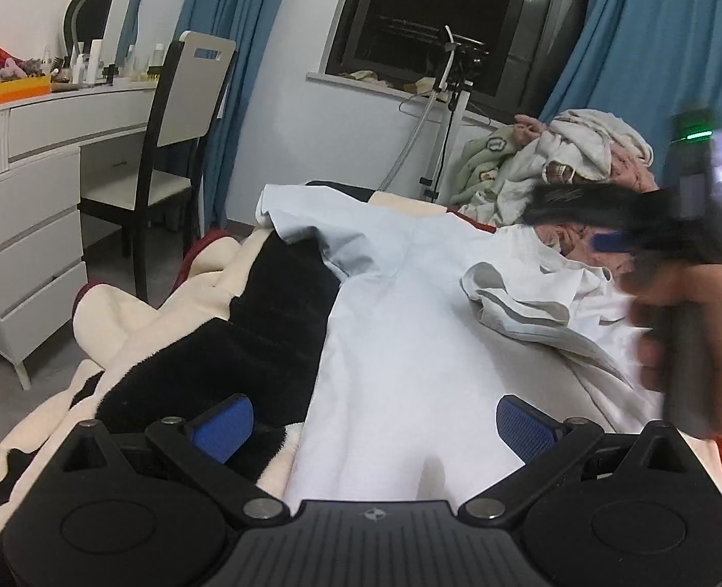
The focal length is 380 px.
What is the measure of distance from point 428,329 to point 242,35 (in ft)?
5.572

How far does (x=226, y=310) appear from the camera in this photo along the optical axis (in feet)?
0.846

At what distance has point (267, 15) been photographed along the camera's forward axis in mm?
1344

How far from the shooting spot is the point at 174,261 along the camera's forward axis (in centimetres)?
149.9

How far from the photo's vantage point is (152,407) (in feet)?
0.532

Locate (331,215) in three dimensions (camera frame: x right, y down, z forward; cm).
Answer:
(-3.1, -8.1, 38.8)

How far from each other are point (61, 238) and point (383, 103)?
1.355 meters

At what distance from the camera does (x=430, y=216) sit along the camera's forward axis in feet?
1.680

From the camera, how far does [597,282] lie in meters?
0.449

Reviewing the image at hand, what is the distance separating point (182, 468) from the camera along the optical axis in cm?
7.0

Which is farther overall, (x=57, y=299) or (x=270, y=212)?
(x=57, y=299)

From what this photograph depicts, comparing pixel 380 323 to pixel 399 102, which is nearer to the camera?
pixel 380 323

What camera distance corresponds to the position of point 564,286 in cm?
43.7

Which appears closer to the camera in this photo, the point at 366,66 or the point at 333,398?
the point at 333,398

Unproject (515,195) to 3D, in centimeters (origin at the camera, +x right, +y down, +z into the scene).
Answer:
(50.8, -32.8, 115.3)

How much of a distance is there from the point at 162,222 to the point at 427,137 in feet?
4.454

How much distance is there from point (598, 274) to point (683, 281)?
1.328ft
